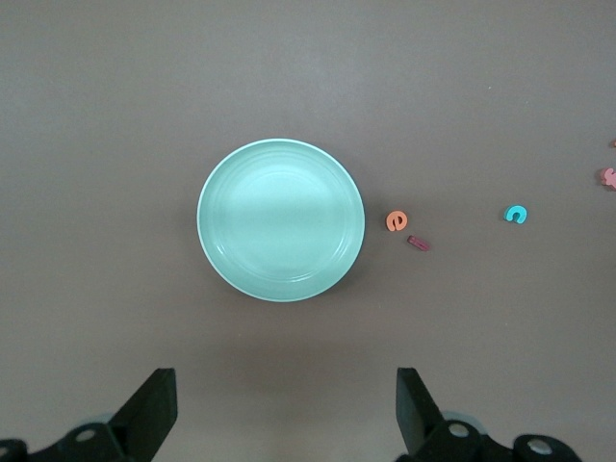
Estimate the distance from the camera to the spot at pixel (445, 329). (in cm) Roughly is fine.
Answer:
50
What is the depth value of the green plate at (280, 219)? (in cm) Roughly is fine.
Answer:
46
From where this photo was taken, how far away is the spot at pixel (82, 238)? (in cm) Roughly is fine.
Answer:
47
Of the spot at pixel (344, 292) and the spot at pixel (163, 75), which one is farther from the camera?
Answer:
spot at pixel (344, 292)
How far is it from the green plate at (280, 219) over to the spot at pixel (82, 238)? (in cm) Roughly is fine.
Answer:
25
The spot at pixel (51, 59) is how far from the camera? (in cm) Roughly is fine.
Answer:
42
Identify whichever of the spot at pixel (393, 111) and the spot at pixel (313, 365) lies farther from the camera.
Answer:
spot at pixel (313, 365)
